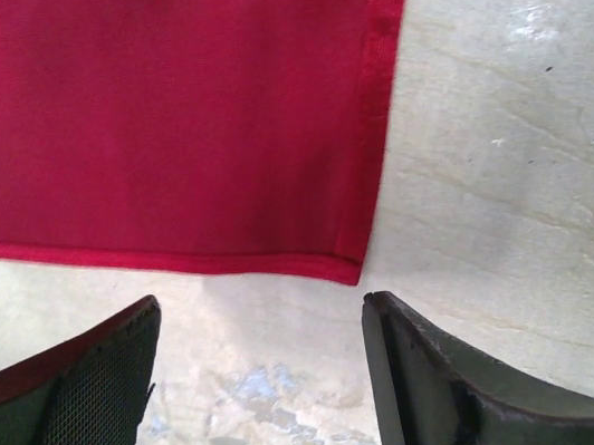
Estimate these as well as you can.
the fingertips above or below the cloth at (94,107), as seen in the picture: below
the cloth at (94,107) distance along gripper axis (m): 0.036
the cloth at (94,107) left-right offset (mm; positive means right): -50
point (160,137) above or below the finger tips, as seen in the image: above
